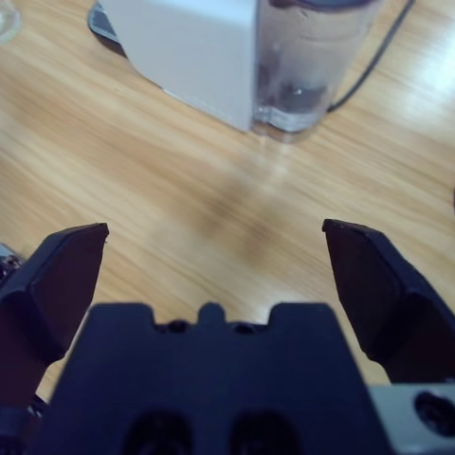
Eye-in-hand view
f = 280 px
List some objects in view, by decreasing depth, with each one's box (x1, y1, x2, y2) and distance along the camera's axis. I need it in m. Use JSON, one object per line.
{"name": "white coffee machine", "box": [90, 0, 384, 141], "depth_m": 0.225}
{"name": "clear glass", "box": [254, 0, 384, 141], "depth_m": 0.200}

